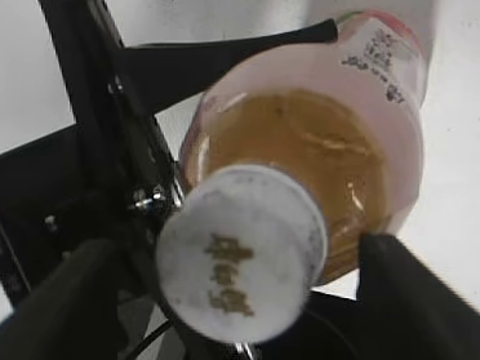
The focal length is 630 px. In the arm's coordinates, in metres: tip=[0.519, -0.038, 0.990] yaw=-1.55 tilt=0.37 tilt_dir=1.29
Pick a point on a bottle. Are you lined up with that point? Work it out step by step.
Bottle: pixel (302, 147)
Spot straight below the gripper: (238, 283)
Offset right in the picture ~ 0.006 m
Offset up in the picture ~ 0.021 m
Picture right, in the arm's axes = (cos(yaw), sin(yaw)) = (cos(-1.55), sin(-1.55)) = (0.021, -1.000)
Picture up, in the arm's axes = (-sin(yaw), cos(yaw)) = (1.000, 0.021)
Move = offset right * picture right + offset up * picture up = 0.006 * (0.021, -1.000) + 0.021 * (1.000, 0.021) = (0.021, -0.006) m
New position = tip + move = (0.519, -0.038) + (0.021, -0.006) = (0.540, -0.044) m
Distance to move = sqrt(0.021**2 + (-0.006)**2) = 0.022 m
Lined up (within 0.02 m)? 0.022 >= 0.02, so no
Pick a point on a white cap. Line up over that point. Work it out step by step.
White cap: pixel (243, 252)
Spot straight below the gripper: (238, 283)
Offset right in the picture ~ 0.005 m
Offset up in the picture ~ 0.014 m
Picture right, in the arm's axes = (cos(yaw), sin(yaw)) = (cos(-1.55), sin(-1.55)) = (0.021, -1.000)
Picture up, in the arm's axes = (-sin(yaw), cos(yaw)) = (1.000, 0.021)
Move = offset right * picture right + offset up * picture up = 0.005 * (0.021, -1.000) + 0.014 * (1.000, 0.021) = (0.014, -0.005) m
New position = tip + move = (0.519, -0.038) + (0.014, -0.005) = (0.533, -0.043) m
Distance to move = sqrt(0.014**2 + (-0.005)**2) = 0.015 m
Lined up already (within 0.02 m)? 0.015 < 0.02, so yes
